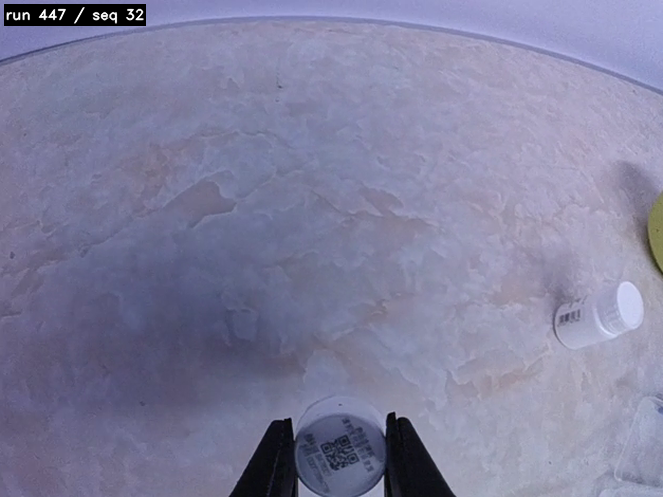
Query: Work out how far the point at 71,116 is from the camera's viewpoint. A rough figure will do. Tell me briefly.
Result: The point at 71,116 sits about 227 mm away.
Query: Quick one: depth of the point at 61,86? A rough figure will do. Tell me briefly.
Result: It's roughly 239 mm from the lens.
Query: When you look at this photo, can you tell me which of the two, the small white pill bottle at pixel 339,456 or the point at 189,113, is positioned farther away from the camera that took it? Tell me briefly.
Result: The point at 189,113 sits farther back.
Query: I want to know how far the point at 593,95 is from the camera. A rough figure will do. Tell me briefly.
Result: I'd estimate 351 mm.
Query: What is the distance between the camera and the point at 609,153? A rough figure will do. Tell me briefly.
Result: I'd estimate 309 mm.
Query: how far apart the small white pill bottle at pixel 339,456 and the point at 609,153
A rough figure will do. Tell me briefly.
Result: Roughly 401 mm.
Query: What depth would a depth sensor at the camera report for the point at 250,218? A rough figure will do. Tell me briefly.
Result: 217 mm from the camera.
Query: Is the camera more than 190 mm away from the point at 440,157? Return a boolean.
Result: True
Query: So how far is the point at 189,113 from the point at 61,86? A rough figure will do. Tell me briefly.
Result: I'd say 135 mm.
